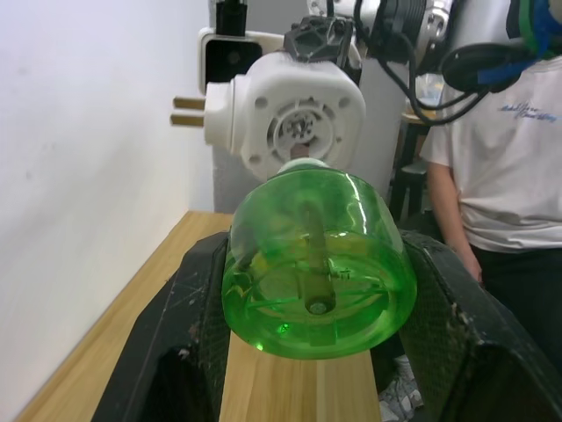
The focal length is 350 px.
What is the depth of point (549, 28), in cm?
22.7
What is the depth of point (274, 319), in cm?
7.7
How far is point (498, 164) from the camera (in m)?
0.854
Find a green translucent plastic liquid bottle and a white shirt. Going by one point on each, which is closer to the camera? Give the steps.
Green translucent plastic liquid bottle: pixel (319, 285), depth ≈ 7.3 cm
White shirt: pixel (502, 149), depth ≈ 84.7 cm
Compare the depths: 7.3 < 84.7
Closer: green translucent plastic liquid bottle
